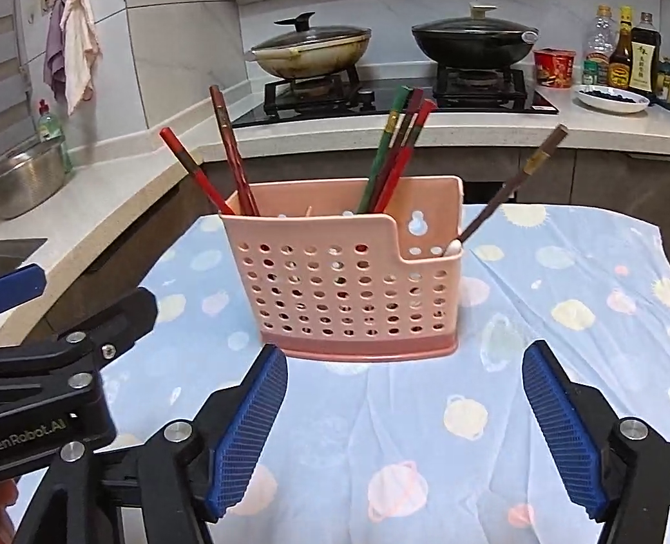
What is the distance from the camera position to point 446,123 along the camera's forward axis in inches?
27.33

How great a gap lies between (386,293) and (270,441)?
150 mm

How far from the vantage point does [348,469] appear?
0.877ft

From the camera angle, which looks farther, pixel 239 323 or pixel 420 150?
pixel 420 150

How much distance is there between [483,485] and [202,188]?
0.291 meters

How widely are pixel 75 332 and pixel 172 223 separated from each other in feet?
2.308

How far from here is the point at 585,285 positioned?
374mm

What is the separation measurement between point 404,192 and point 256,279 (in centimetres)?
14.1

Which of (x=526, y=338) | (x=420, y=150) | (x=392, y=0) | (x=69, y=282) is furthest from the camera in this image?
(x=392, y=0)

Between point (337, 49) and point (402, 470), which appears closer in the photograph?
point (402, 470)

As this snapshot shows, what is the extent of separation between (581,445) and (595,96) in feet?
2.978

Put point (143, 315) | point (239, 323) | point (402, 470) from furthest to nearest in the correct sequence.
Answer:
point (239, 323), point (402, 470), point (143, 315)

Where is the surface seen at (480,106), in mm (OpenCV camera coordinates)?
(305, -359, 769)

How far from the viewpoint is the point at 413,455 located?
0.877 feet

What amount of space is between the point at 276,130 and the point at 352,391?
0.645 m

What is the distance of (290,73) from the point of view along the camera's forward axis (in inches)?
35.33

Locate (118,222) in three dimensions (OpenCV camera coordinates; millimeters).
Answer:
(-370, -76, 601)

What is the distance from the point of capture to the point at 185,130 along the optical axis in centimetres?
95.7

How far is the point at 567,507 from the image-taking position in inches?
7.99

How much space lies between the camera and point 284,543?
226 mm

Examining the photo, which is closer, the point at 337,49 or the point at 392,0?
the point at 337,49

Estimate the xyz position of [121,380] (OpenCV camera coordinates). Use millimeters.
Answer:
(-227, 113, 365)

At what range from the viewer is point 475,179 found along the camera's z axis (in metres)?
0.740
